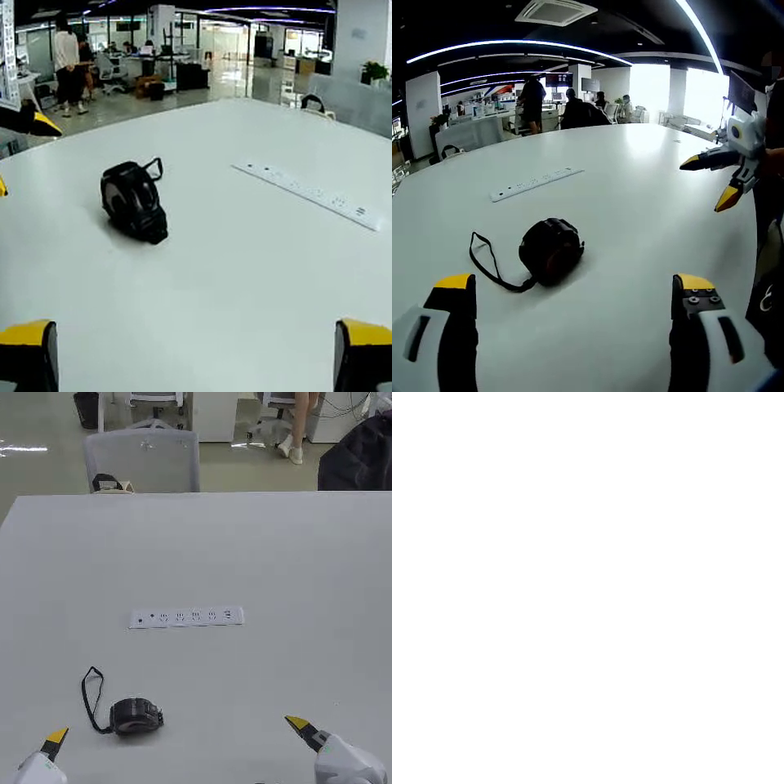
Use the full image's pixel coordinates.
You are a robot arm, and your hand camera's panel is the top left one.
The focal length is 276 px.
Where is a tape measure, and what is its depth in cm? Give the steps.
Location: (135, 200)
Opposite edges: (130, 161), (136, 238)
Span in the image = sqrt((136 - 130)^2 + (238 - 161)^2) = 77 px
True span: about 9.6 cm
Distance from the camera = focal length * true span / span in the image = 276 * 9.6 / 77 = 34.4 cm
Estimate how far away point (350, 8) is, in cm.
375.8
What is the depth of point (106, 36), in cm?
529.1
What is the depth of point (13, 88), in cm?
87.0
